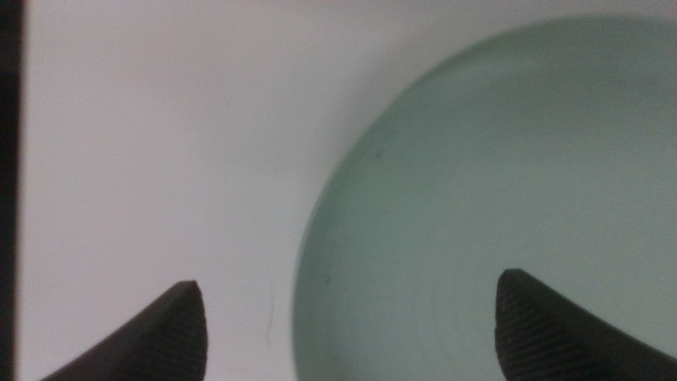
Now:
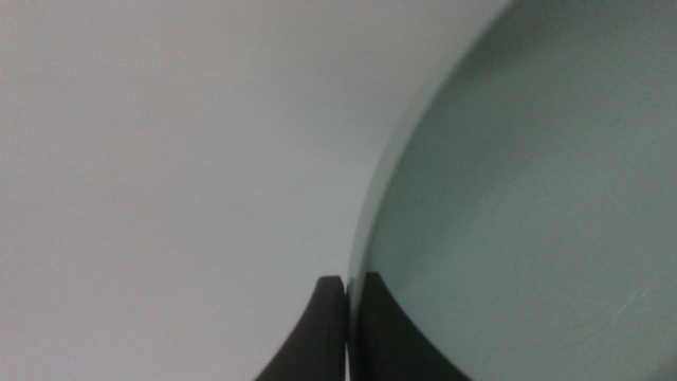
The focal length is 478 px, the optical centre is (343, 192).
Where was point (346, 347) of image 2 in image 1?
on the gripper
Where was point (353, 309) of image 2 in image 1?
on the gripper
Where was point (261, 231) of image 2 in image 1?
out of view
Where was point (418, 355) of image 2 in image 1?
on the gripper
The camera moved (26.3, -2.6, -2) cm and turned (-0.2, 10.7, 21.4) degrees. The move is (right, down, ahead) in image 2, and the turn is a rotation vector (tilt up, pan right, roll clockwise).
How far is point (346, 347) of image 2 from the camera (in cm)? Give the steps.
Match in image 1: it moves with the camera, so can't triangulate
Depth by eye ≈ 10.4 cm
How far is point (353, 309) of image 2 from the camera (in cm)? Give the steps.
Match in image 1: it moves with the camera, so can't triangulate
Depth by eye ≈ 10.9 cm
